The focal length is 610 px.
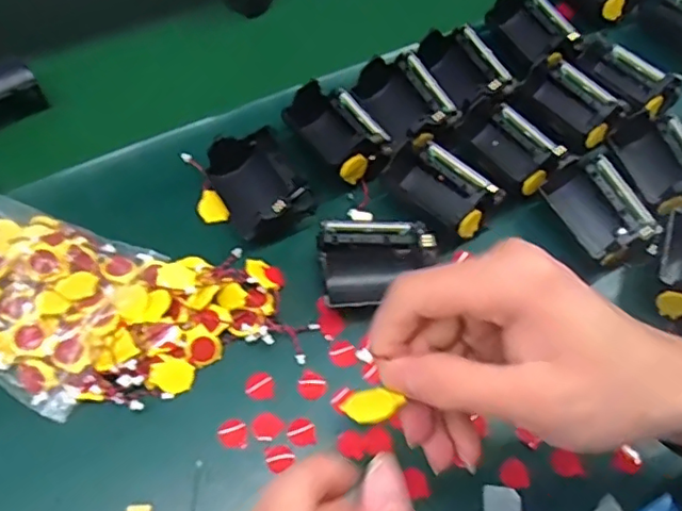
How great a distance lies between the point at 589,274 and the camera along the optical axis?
1.383 ft

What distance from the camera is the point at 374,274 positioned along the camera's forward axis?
0.395m

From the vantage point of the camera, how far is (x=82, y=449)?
1.152 feet

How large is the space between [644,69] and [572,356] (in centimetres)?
35.3

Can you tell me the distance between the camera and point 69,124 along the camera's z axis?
47.3cm

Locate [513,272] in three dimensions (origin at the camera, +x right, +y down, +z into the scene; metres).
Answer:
(0.064, 0.006, 0.227)

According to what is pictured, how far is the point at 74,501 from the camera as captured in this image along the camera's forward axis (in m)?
0.341

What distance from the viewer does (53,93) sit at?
0.470 metres

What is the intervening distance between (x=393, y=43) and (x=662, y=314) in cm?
36.0

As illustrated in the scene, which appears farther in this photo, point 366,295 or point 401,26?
point 401,26

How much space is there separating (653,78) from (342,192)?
265 mm

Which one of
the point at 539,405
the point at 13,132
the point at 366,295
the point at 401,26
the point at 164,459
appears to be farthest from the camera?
the point at 401,26

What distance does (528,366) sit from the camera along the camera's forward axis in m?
0.228

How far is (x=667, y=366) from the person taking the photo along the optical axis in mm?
238

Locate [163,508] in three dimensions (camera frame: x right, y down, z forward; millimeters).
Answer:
(-96, 137, 331)

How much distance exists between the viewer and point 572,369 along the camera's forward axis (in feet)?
0.723

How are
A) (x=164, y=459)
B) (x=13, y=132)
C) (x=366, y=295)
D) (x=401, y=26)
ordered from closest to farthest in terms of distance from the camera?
1. (x=164, y=459)
2. (x=366, y=295)
3. (x=13, y=132)
4. (x=401, y=26)

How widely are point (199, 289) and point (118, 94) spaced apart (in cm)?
20.3

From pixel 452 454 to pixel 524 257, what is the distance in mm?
100

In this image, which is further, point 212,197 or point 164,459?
point 212,197

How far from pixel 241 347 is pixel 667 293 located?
0.871 ft

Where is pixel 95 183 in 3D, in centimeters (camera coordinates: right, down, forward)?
(-16.7, -4.9, 41.7)

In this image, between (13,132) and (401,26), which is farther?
(401,26)
